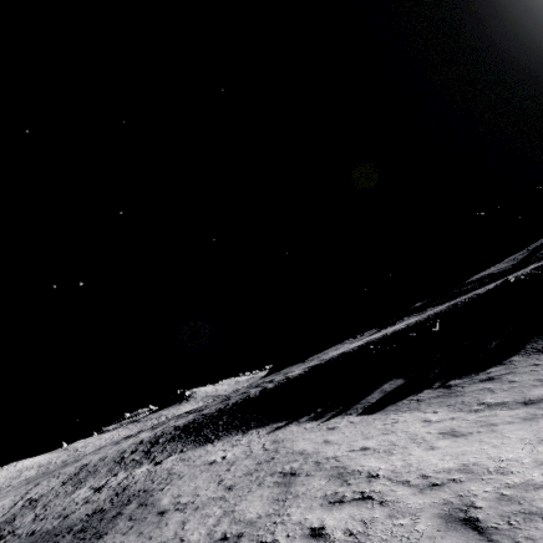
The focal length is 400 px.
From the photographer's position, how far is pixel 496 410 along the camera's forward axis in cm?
953

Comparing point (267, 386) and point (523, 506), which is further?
point (267, 386)

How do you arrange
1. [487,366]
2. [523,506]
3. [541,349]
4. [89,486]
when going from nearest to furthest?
1. [523,506]
2. [541,349]
3. [487,366]
4. [89,486]

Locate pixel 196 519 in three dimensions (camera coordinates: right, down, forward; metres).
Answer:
(-1.72, 5.86, 9.98)

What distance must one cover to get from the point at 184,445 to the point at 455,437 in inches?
748

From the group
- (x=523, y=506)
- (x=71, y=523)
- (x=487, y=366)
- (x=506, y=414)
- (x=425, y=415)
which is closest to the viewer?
(x=523, y=506)

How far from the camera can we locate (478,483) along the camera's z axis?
241 inches

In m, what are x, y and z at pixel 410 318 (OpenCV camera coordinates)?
(12.30, 4.07, 34.52)

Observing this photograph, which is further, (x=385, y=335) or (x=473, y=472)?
(x=385, y=335)

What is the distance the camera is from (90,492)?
22039mm

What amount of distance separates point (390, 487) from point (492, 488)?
194 centimetres

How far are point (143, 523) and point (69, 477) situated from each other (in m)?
21.2

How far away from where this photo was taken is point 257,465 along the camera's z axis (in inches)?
522

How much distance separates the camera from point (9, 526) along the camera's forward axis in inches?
884

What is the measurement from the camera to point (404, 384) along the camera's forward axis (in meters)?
16.2

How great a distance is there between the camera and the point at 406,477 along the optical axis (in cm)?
743

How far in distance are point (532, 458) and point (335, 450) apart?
19.2 ft

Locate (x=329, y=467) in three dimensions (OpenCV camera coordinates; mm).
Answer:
(1450, 4700, 9859)

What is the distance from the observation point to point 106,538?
39.7 ft

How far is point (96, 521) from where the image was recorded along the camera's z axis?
15.0 metres

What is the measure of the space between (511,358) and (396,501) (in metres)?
8.81

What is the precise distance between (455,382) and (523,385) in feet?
10.4

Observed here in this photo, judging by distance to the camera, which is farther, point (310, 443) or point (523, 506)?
point (310, 443)
